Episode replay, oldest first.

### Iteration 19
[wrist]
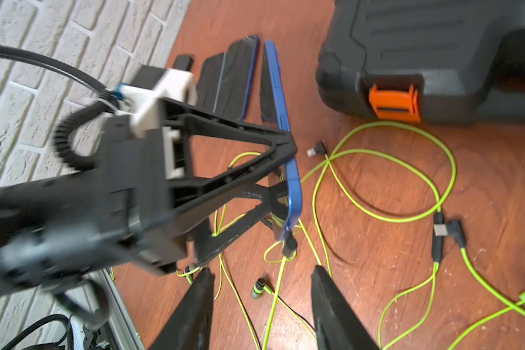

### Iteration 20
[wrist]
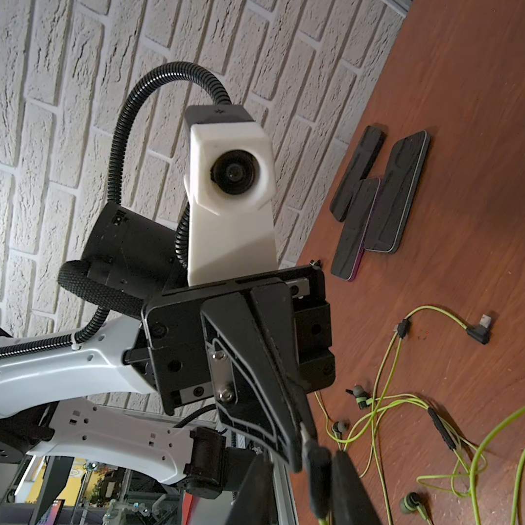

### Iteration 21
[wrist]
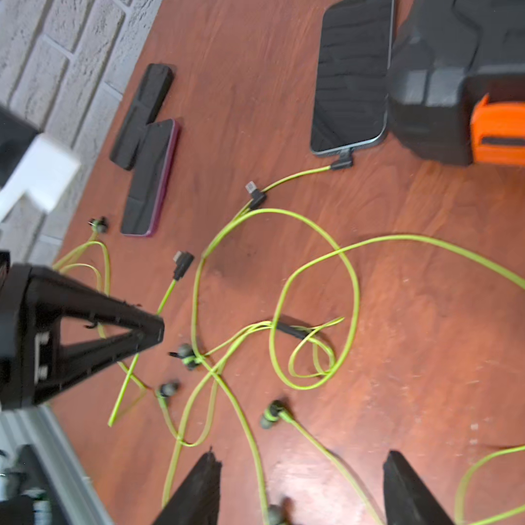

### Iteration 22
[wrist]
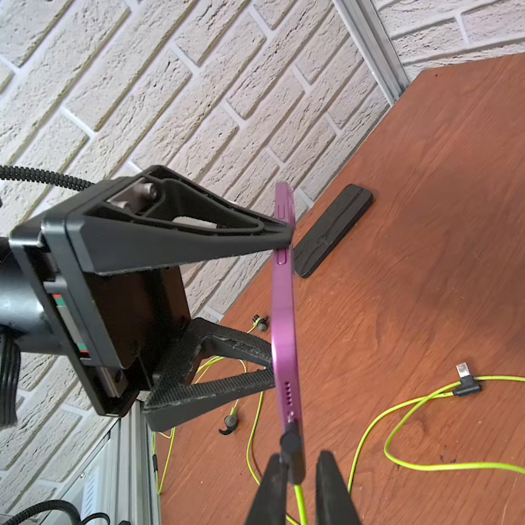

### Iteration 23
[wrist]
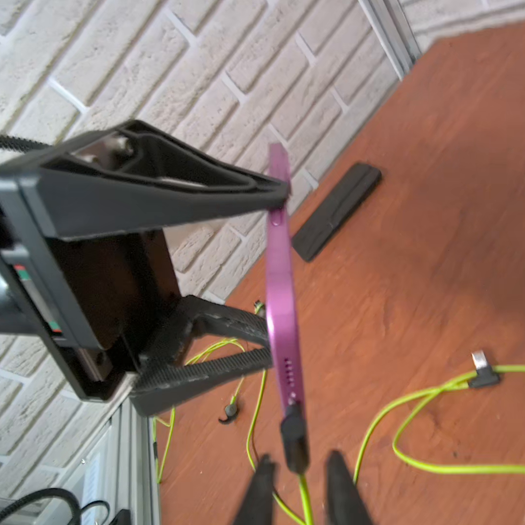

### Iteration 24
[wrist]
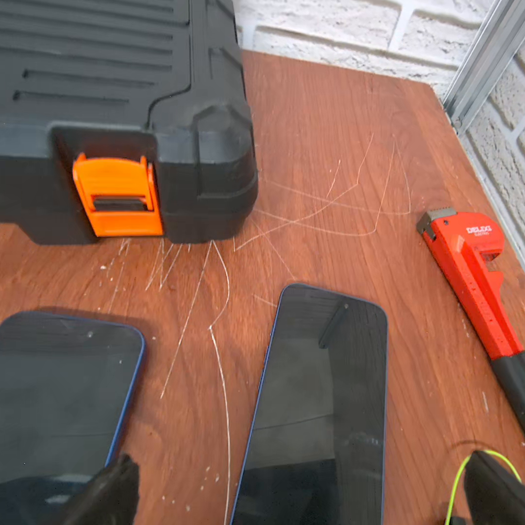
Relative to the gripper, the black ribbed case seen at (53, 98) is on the left.
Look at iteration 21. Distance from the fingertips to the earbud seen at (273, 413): 16.0 cm.
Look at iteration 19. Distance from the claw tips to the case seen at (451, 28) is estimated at 19.1 cm.
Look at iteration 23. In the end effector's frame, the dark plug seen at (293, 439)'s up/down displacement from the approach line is 0.5 cm up.
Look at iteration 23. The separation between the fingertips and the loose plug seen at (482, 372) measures 17.1 cm.
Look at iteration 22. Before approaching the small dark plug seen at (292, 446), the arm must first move 0.3 cm left and 1.0 cm up.
